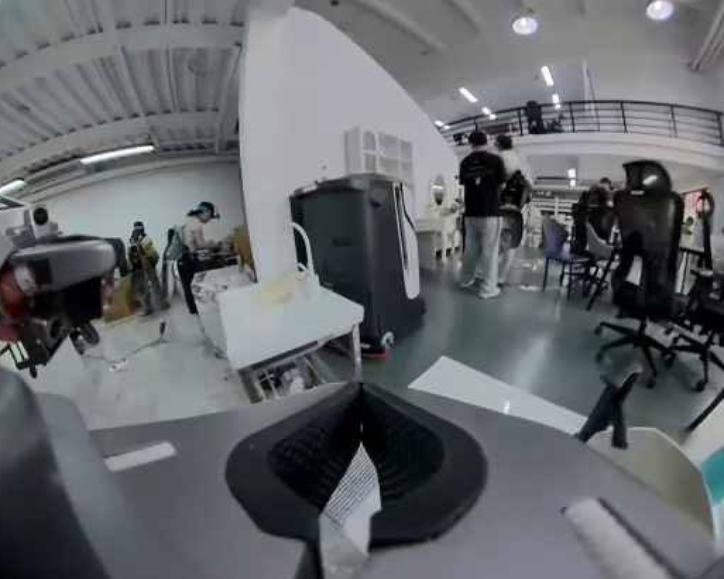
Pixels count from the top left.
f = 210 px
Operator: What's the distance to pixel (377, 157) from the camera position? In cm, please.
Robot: 232 cm
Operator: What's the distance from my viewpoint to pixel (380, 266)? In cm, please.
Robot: 119 cm
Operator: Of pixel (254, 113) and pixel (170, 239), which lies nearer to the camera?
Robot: pixel (254, 113)
